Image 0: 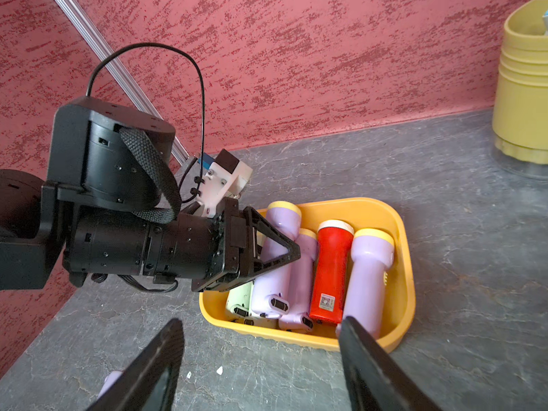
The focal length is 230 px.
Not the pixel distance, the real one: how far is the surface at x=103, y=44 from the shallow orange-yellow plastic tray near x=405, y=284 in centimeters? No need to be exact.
88 cm
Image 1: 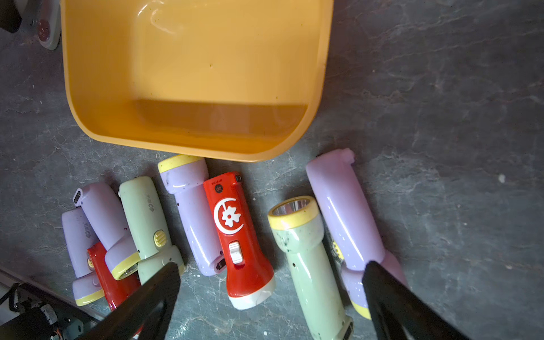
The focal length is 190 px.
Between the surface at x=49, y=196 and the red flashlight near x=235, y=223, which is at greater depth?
the surface at x=49, y=196
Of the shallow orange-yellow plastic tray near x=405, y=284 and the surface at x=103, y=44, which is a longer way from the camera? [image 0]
the surface at x=103, y=44
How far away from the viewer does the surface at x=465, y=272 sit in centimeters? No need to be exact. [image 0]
26 cm
